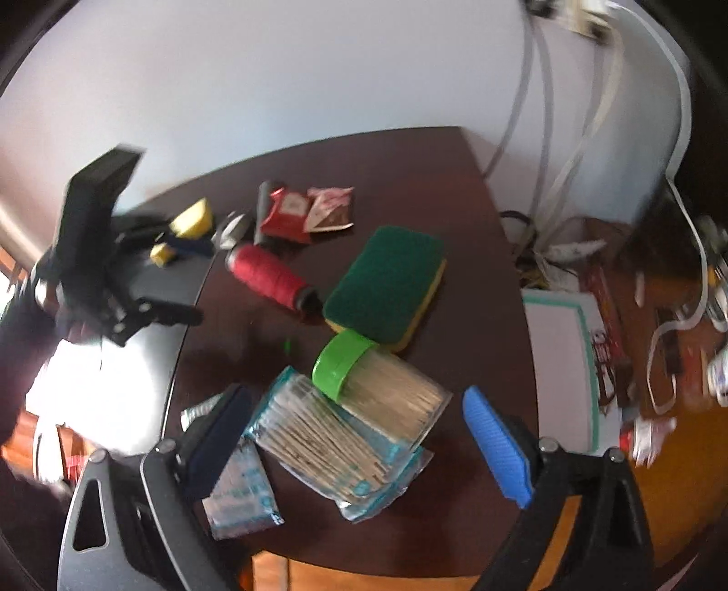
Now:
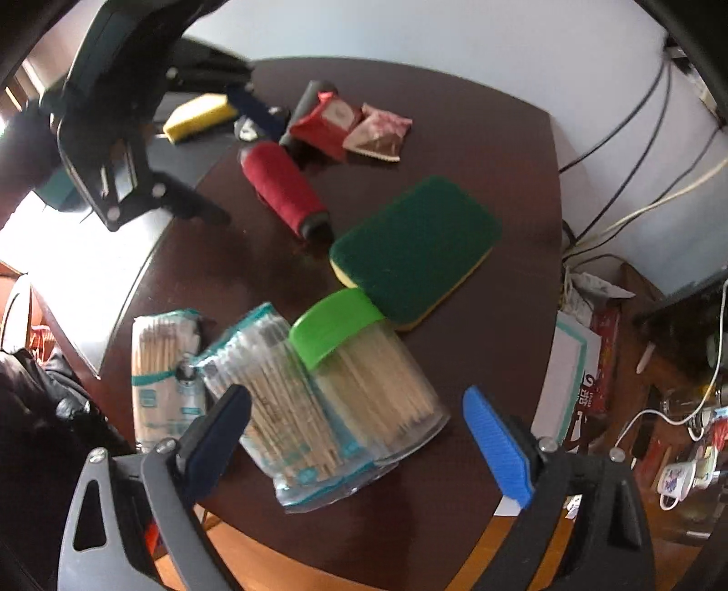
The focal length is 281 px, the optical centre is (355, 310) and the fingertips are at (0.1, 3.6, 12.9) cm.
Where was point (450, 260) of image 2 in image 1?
[413, 285]
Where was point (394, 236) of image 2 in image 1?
[365, 284]
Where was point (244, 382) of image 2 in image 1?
[289, 431]
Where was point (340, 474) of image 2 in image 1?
[390, 480]
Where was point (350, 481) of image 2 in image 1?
[399, 483]
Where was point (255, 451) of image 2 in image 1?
[314, 483]
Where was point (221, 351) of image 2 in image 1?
[264, 414]
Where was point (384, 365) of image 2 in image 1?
[392, 380]
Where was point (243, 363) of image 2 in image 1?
[284, 417]
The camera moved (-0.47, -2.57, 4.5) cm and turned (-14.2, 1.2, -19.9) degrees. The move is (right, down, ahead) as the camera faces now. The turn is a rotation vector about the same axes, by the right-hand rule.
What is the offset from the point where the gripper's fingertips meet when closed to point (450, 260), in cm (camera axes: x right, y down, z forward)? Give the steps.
In image 1: (413, 285)
Lens distortion: too large to triangulate
Depth ≈ 16.6 cm
Right of the camera ≈ 5.9 cm
Down from the camera ≈ -3.1 cm
From the fingertips = (right, down, depth) − fingertips = (5.9, -3.1, 16.6) − (0.1, 3.6, 12.9) = (5.8, -6.7, 3.7) cm
Would the fingertips close on that exact spot? no
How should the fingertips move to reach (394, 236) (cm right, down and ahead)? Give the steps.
In image 1: (365, 284)
Lens distortion: too large to triangulate
Depth ≈ 17.3 cm
Right of the camera = (x − centre x) × depth ÷ focal length = (394 − 355) × 17.3 ÷ 281 = 2.4 cm
Down from the camera = (y − centre y) × depth ÷ focal length = (236 − 310) × 17.3 ÷ 281 = -4.6 cm
From the fingertips = (right, down, depth) − fingertips = (2.4, -4.6, 17.3) − (0.1, 3.6, 12.9) = (2.3, -8.2, 4.4) cm
Would the fingertips close on that exact spot? no
